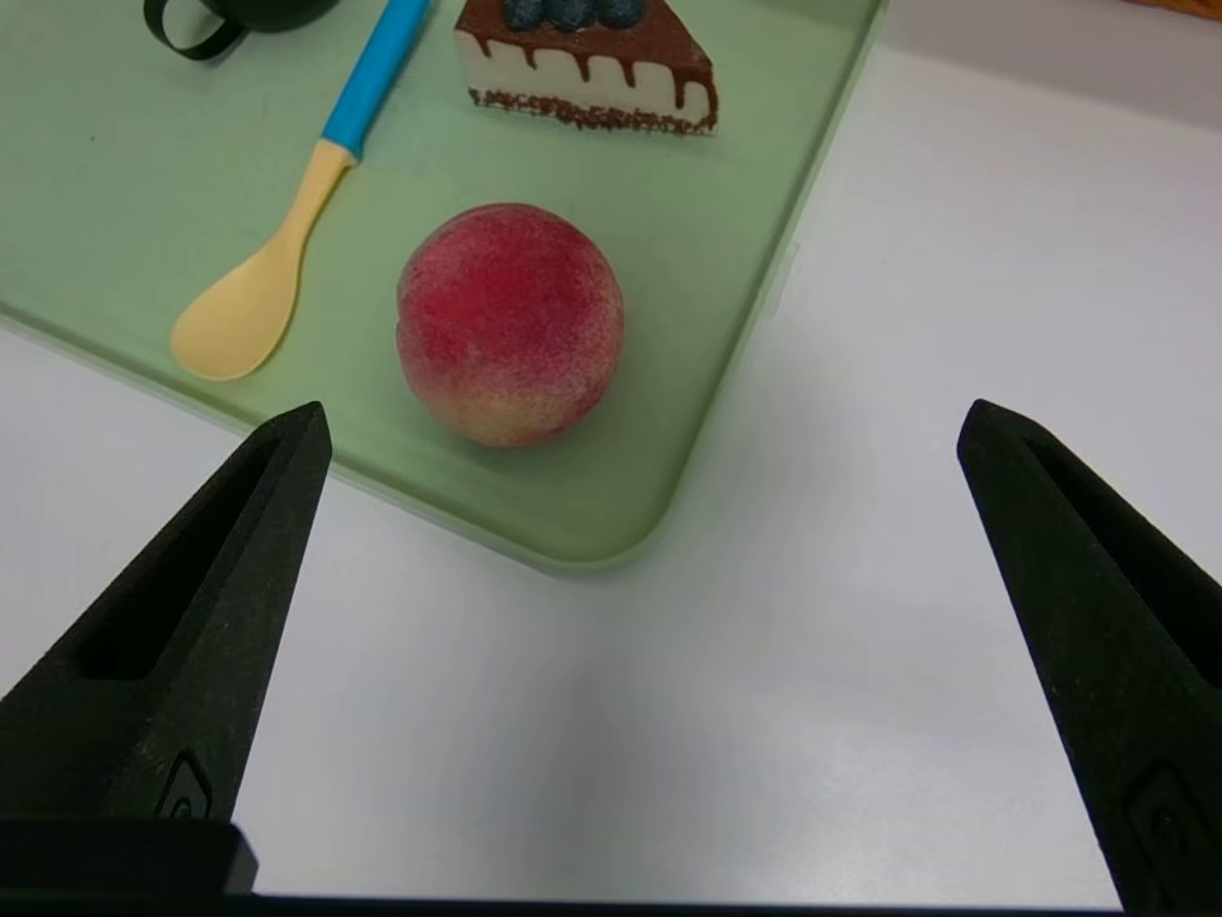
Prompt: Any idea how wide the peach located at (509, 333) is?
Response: 68 mm

